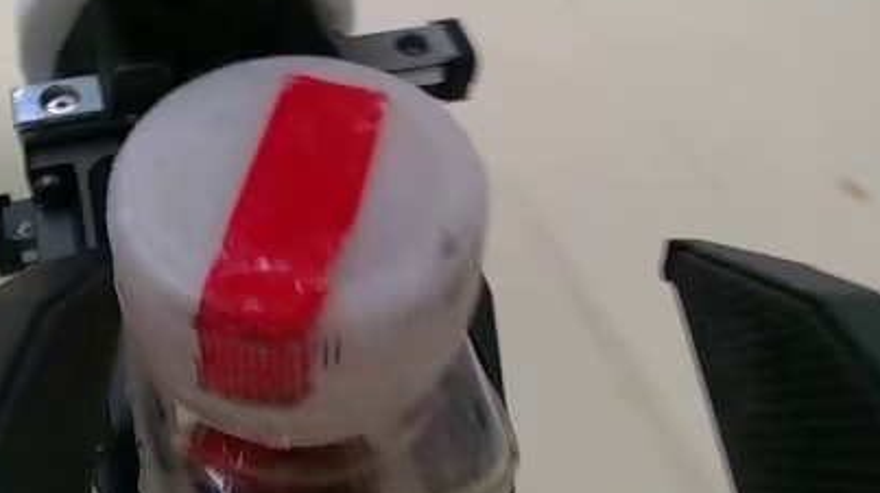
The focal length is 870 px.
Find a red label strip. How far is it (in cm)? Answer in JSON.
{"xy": [267, 289], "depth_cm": 8.0}
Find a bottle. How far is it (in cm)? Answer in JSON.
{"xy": [300, 199], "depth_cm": 8.6}
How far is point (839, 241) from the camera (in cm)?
31.7
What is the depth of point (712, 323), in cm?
9.2
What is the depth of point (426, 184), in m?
0.088
